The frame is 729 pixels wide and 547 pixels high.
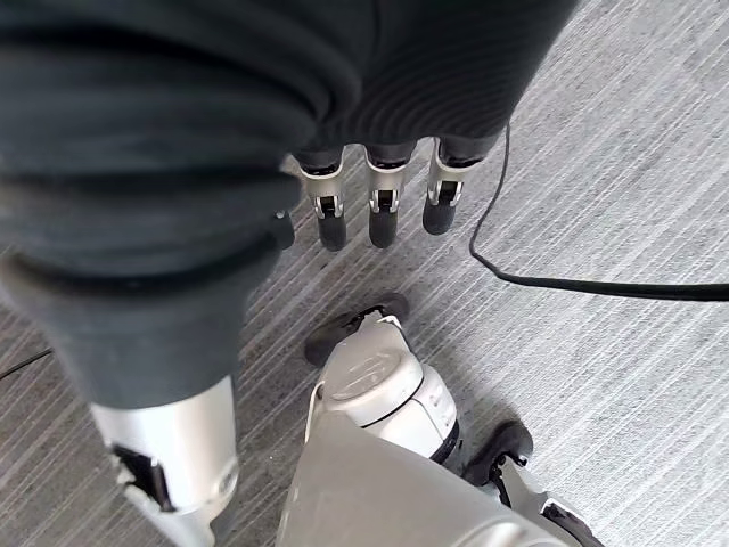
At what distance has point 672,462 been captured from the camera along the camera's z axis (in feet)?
2.06

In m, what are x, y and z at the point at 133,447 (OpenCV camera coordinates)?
(-0.044, 0.032, 0.073)

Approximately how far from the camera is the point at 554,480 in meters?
0.63

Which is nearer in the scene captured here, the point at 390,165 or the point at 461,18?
the point at 461,18

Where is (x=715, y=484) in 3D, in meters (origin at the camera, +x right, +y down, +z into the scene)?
(0.667, 0.349, 0.633)

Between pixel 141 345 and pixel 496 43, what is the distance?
0.281 feet

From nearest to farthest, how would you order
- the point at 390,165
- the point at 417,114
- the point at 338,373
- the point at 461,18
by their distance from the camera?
the point at 461,18, the point at 417,114, the point at 390,165, the point at 338,373

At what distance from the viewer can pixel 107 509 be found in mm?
641

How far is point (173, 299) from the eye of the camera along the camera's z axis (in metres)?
0.06

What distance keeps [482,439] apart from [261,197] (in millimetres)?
673

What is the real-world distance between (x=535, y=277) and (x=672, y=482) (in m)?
0.46

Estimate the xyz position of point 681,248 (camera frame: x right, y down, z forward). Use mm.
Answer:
(546, -70, 584)

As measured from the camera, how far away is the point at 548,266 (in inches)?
23.22

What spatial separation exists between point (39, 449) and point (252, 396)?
39.2 cm

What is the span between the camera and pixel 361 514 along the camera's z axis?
0.544 ft

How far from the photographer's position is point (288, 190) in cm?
7.1

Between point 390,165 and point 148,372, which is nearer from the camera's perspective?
point 148,372

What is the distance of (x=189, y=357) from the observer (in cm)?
6.8

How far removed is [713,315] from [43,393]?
1.15 metres

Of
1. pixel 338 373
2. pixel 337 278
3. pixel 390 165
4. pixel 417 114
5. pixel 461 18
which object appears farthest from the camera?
pixel 337 278

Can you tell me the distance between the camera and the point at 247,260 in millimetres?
69

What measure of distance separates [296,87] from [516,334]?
626 millimetres

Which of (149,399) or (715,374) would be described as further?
(715,374)
